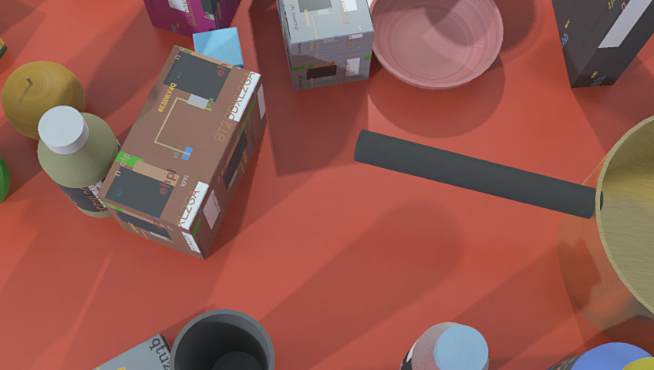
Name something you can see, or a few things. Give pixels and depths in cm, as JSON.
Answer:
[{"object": "bottle", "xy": [77, 155], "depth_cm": 52.3}]

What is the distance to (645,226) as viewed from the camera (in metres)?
0.611

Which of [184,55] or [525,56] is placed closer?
[184,55]

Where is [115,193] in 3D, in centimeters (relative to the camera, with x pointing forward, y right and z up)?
(52.9, -14.6, -0.6)

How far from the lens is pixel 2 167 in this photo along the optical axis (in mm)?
606

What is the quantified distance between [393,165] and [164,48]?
0.871ft

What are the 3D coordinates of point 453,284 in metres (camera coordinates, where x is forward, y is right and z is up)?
(0.596, 0.099, -0.078)

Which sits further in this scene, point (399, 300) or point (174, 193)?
point (399, 300)

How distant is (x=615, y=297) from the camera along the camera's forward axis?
52.4 cm

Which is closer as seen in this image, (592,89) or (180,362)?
(180,362)

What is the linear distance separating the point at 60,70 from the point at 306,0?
0.657 feet

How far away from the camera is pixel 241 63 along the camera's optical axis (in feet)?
2.032

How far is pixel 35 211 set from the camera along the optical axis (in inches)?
24.05

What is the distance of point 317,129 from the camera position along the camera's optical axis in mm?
640

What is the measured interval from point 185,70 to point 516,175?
249 millimetres

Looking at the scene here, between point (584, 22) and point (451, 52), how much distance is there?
0.363 ft

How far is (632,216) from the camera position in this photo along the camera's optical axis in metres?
0.614

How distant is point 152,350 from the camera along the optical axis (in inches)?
21.52
